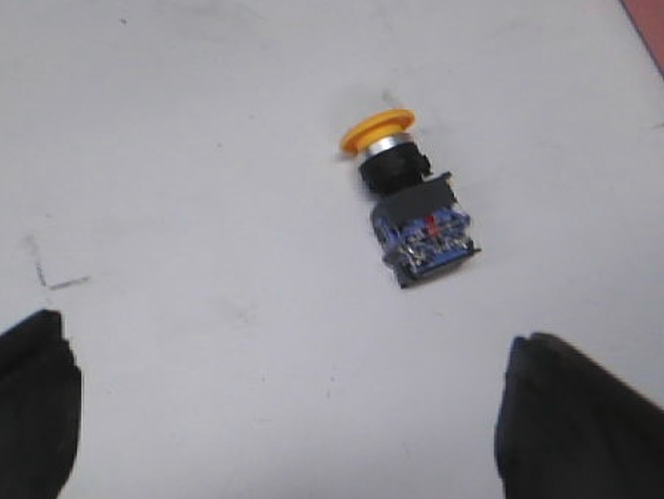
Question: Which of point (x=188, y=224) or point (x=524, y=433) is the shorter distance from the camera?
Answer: Point (x=524, y=433)

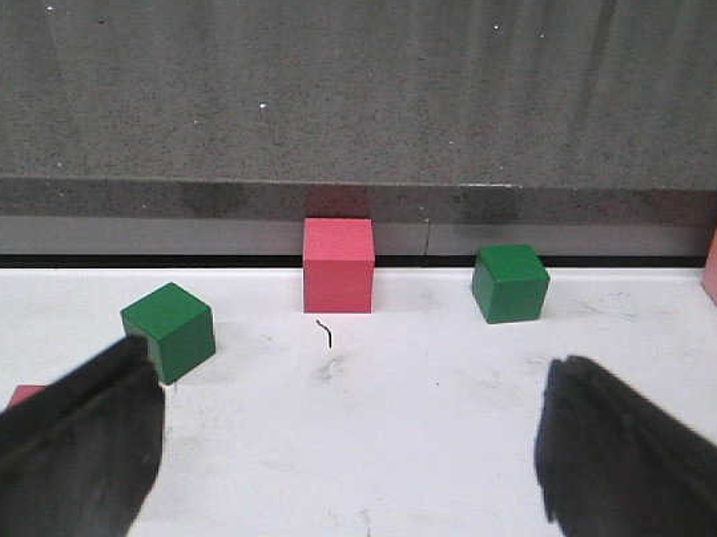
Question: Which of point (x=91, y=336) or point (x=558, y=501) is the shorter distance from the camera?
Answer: Point (x=558, y=501)

